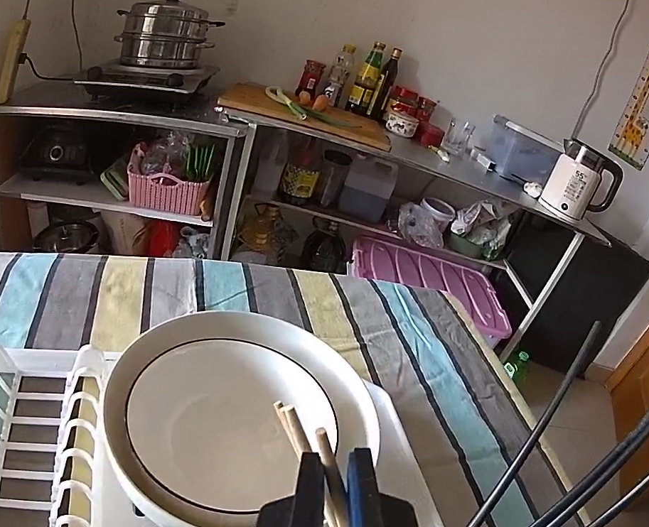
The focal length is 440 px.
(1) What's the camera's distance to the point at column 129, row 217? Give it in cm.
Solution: 134.2 cm
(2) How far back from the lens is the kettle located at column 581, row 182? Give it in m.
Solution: 1.102 m
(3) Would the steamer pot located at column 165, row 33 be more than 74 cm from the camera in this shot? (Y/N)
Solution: Y
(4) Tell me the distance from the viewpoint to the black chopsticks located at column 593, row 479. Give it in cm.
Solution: 15.4 cm
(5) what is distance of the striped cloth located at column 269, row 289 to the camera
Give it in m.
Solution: 0.453 m
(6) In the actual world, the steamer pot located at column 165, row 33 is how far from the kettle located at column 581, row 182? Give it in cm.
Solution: 120.7 cm
